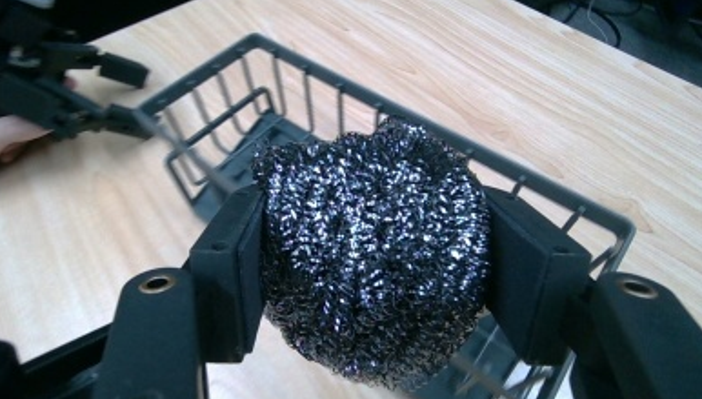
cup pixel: no cup visible
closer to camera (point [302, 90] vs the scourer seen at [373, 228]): the scourer seen at [373, 228]
